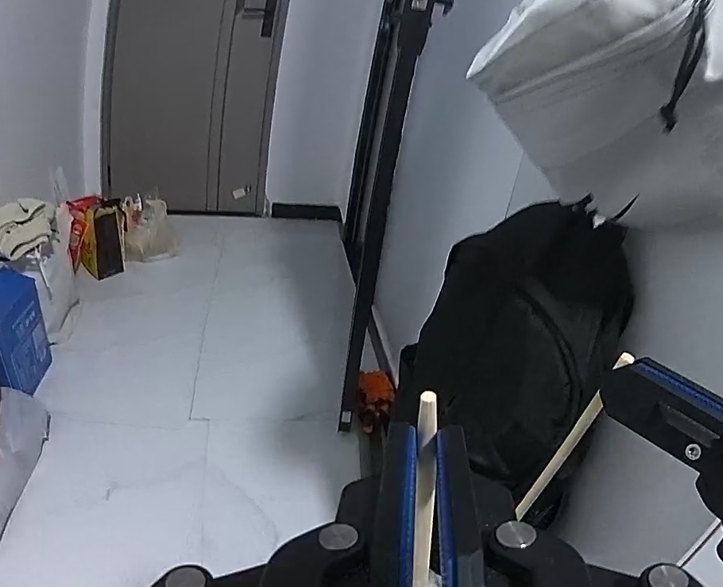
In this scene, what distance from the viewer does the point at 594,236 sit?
0.43m

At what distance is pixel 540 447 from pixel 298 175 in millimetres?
2117

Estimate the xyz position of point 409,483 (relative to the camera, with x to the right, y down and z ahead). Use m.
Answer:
(0.009, 0.037, 0.090)

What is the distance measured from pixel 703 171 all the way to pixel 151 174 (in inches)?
93.61

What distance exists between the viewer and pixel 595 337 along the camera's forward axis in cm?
39.4

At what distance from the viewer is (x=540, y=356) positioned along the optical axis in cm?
39.1

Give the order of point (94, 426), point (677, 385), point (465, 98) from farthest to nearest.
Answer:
point (94, 426) → point (465, 98) → point (677, 385)

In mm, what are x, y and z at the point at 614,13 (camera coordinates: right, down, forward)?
(126, -150, 201)

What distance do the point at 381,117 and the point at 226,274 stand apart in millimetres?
864

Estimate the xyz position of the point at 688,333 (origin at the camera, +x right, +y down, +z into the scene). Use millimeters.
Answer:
(282, 31, 356)

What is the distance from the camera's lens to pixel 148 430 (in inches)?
42.25

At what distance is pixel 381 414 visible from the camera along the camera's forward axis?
114.2 centimetres

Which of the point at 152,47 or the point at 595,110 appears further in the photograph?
the point at 152,47

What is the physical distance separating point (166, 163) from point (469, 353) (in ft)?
7.02

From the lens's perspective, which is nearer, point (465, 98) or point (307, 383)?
point (465, 98)

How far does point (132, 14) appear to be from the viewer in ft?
5.93

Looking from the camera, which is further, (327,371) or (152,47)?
(152,47)

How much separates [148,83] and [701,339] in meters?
2.33

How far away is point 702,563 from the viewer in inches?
13.51

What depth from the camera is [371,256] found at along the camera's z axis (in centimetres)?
94.8

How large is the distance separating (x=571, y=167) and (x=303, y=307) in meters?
1.41

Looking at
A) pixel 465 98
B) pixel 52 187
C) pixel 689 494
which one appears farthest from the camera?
pixel 52 187

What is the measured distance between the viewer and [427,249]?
1.10 m
